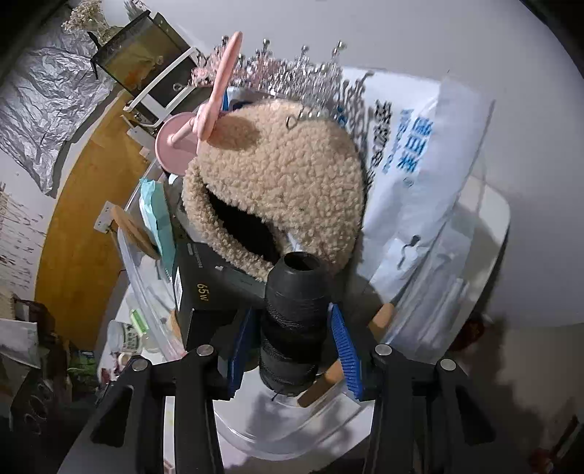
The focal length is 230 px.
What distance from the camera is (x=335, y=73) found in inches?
4.91

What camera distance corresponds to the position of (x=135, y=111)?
39.7 cm

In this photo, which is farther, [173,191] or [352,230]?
[173,191]

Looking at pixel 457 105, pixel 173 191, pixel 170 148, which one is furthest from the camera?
pixel 173 191

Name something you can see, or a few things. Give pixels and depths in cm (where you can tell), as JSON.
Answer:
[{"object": "black box", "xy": [211, 283], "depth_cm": 15.2}, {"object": "black thread spool", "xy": [295, 321]}, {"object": "hat", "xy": [277, 182], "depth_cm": 11.8}]

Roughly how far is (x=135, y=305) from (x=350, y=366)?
0.57m

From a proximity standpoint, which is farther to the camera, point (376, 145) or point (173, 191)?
point (173, 191)

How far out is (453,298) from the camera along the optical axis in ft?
0.36

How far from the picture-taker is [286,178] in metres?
0.12

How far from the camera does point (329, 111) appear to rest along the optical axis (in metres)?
0.14

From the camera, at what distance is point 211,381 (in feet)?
0.21

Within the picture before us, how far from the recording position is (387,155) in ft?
0.36

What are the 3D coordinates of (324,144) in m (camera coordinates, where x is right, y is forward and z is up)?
(0.018, 0.124, 0.064)

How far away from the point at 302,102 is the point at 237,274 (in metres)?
0.15

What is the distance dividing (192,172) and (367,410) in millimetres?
349

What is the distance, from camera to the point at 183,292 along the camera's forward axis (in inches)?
5.74

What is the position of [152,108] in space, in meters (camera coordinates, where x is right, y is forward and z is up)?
(-0.357, 0.399, 0.359)

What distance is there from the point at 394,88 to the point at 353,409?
13.11 inches
